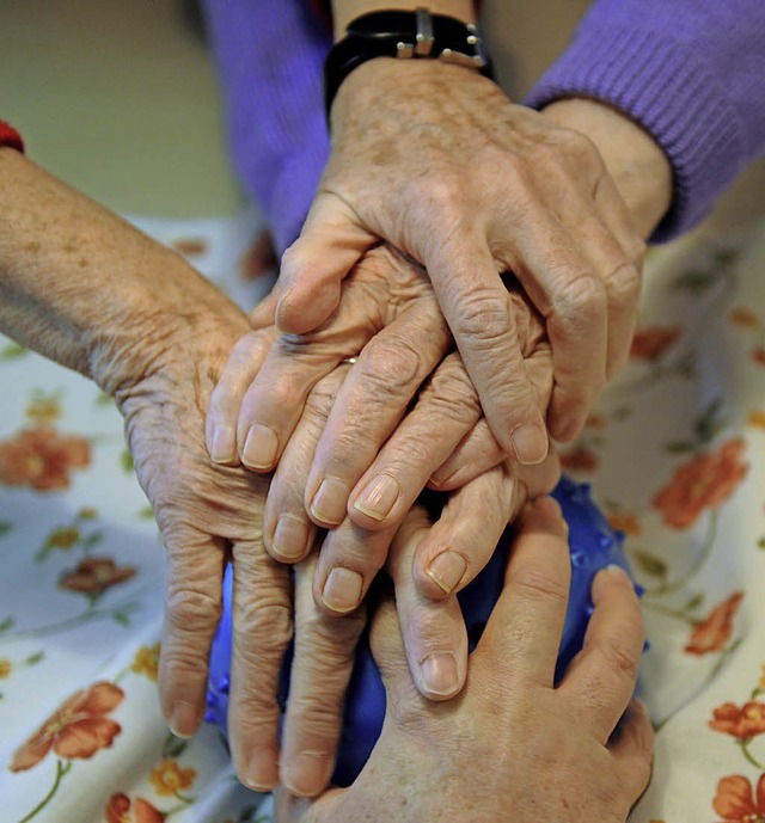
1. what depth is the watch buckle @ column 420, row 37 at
roughly 0.56 m
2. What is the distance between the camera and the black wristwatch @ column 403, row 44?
roughly 0.56 m
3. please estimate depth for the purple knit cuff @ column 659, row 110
roughly 0.56 m
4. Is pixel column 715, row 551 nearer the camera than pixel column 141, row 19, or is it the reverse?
pixel column 715, row 551
